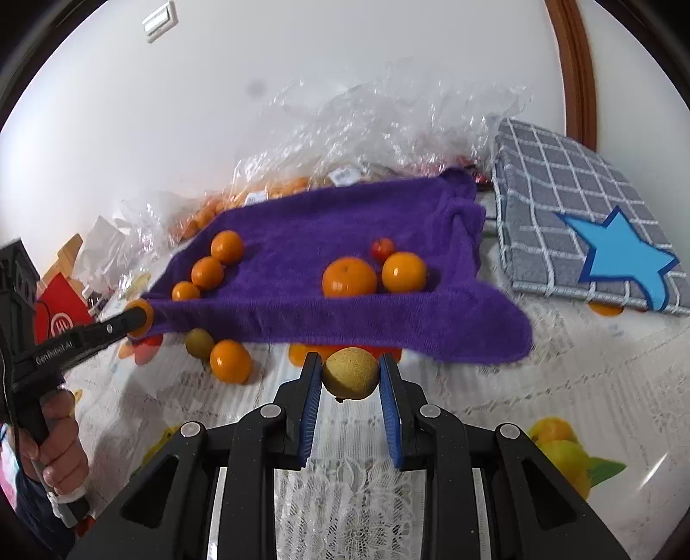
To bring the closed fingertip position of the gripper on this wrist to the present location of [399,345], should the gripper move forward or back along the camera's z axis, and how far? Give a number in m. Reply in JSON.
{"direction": "forward", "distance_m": 0.041}

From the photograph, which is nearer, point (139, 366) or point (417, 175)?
point (139, 366)

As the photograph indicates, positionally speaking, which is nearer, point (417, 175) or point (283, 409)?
point (283, 409)

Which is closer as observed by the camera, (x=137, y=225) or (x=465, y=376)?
(x=465, y=376)

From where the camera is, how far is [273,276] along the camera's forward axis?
10.29 inches

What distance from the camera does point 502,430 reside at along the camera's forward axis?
6.2 cm

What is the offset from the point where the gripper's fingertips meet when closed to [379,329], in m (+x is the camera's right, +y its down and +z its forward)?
(0.018, -0.013, 0.038)

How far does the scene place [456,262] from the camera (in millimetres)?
179

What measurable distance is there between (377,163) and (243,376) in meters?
0.317

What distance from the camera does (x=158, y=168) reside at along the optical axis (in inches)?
18.31

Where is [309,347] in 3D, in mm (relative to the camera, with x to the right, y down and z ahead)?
(-28, 40, 190)

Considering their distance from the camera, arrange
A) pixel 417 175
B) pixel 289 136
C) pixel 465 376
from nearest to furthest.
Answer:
pixel 465 376
pixel 417 175
pixel 289 136

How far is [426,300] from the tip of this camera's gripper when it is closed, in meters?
0.058

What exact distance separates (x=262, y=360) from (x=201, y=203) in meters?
0.384

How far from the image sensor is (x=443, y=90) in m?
0.238

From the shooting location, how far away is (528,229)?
0.205 m

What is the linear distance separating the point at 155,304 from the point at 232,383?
0.462ft

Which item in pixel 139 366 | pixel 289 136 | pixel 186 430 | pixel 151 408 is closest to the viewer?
pixel 186 430

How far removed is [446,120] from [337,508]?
38.8 centimetres

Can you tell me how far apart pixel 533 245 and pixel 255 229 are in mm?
340

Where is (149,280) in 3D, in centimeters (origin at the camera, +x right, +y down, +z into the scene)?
(-33.2, -2.0, 35.2)

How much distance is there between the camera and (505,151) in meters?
0.251

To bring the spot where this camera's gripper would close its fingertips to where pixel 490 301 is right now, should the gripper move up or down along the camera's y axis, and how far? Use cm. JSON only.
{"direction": "up", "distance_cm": 3.1}

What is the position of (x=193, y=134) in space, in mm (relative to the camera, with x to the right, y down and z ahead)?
(-329, -336, 418)

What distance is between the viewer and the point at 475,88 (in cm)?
23.8

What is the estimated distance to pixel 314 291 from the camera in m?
0.229

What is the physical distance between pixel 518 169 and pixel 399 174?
0.159 meters
